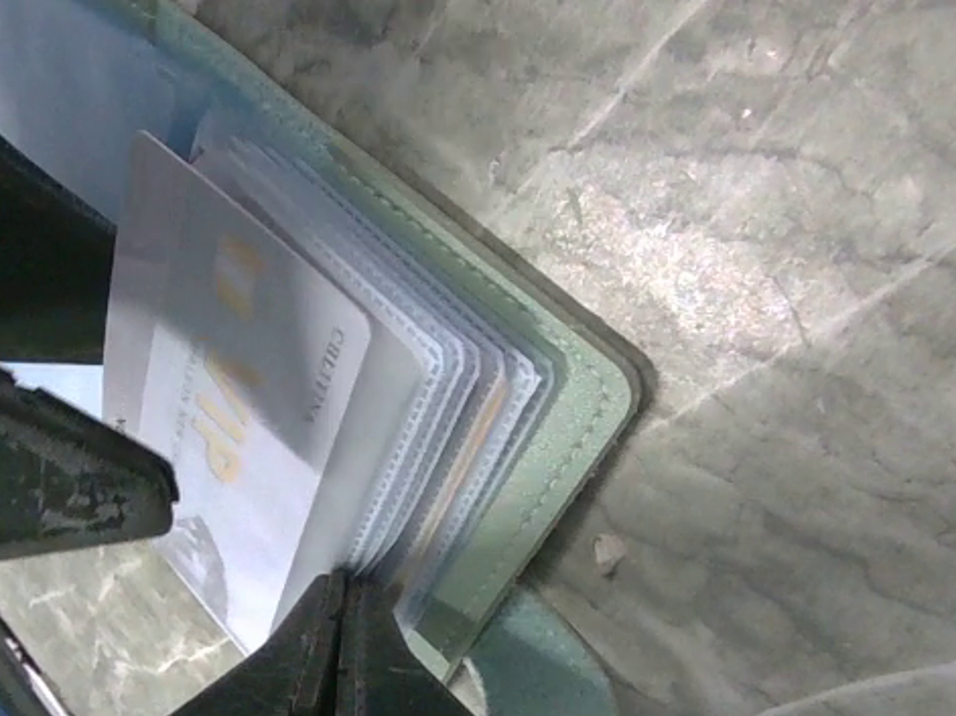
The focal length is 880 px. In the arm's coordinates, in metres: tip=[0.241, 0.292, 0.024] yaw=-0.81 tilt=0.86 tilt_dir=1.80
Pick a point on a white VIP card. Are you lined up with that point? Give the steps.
White VIP card: pixel (246, 325)
Where the gripper would land if lowered vertically: (396, 565)
Error right in the picture ≈ -0.017 m
Error up in the picture ≈ 0.043 m
Picture right, in the arm's axes = (cos(yaw), sin(yaw)) = (cos(-0.81), sin(-0.81)) = (0.689, -0.724)
Picture up, in the arm's axes = (-sin(yaw), cos(yaw)) = (0.724, 0.689)
Move = error right * picture right + error up * picture up = -0.017 * (0.689, -0.724) + 0.043 * (0.724, 0.689) = (0.019, 0.042) m
Goal = tip + move = (0.241, 0.292) + (0.019, 0.042) = (0.260, 0.334) m
Distance to move = sqrt(0.019^2 + 0.042^2) = 0.046 m
Lined up (within 0.02 m)? 0.046 >= 0.02, so no
